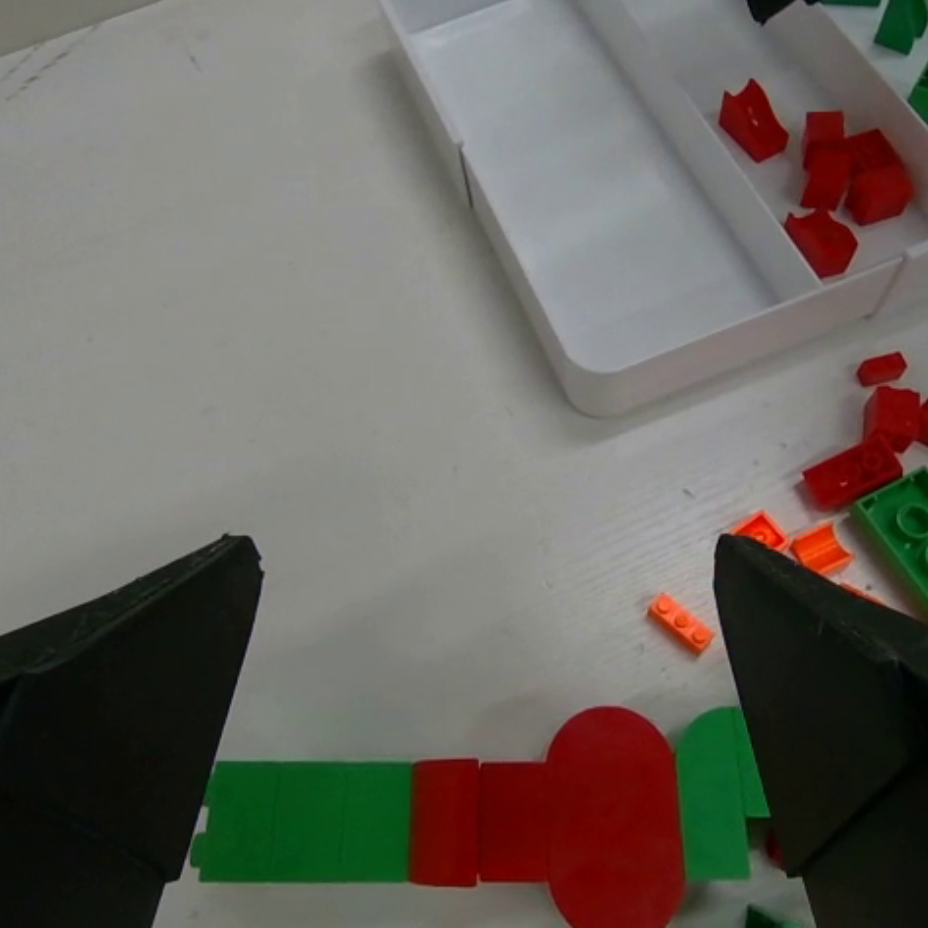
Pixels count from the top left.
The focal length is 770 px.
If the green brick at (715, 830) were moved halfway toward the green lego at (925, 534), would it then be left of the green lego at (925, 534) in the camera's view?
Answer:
yes
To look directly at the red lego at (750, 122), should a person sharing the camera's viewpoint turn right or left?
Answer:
right
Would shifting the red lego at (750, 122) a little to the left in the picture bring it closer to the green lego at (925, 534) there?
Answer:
no
